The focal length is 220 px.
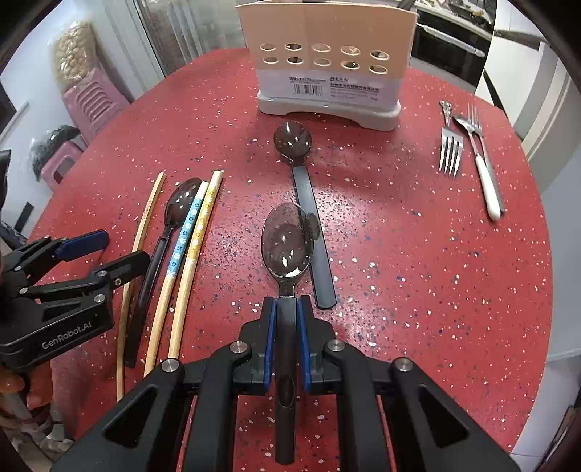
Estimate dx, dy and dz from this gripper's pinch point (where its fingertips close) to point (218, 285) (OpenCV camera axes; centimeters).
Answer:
(-4.4, -1.2, 1.2)

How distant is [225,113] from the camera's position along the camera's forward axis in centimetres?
23.1

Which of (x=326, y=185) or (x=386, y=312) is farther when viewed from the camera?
(x=326, y=185)

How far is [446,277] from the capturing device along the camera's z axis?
12.4 cm

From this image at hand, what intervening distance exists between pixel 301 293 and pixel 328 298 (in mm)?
16

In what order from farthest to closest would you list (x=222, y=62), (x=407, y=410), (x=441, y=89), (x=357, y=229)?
(x=222, y=62), (x=441, y=89), (x=357, y=229), (x=407, y=410)

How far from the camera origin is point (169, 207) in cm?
17.0

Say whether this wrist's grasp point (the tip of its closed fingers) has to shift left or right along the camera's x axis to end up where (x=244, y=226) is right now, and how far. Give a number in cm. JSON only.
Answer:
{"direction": "left", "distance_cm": 2.9}

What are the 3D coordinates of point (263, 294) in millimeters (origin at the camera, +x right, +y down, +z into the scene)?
(-13, 29, 136)

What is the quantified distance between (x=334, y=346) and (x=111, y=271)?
0.14 m

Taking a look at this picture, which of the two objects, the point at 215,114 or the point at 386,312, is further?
the point at 215,114

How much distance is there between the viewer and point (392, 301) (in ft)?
0.41

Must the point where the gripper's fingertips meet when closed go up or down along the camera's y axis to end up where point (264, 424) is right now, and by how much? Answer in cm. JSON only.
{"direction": "down", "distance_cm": 6.8}

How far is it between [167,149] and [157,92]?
28.5cm

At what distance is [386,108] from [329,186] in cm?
10.8

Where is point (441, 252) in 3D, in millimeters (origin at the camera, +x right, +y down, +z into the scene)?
(113, 3, 132)

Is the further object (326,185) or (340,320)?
(326,185)

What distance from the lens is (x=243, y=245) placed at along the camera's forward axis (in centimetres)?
15.2

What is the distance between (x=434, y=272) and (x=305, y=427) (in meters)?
0.13

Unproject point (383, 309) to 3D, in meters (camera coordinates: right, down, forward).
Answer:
(0.060, 0.037, 0.123)

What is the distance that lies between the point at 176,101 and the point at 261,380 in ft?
1.31

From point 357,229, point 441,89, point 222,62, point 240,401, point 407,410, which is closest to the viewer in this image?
point 407,410

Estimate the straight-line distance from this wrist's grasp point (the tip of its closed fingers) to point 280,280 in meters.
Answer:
0.02

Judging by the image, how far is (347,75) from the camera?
0.482 feet

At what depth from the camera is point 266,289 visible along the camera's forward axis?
13.7cm

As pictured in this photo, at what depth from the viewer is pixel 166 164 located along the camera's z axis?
0.20m

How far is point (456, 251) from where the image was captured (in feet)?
0.43
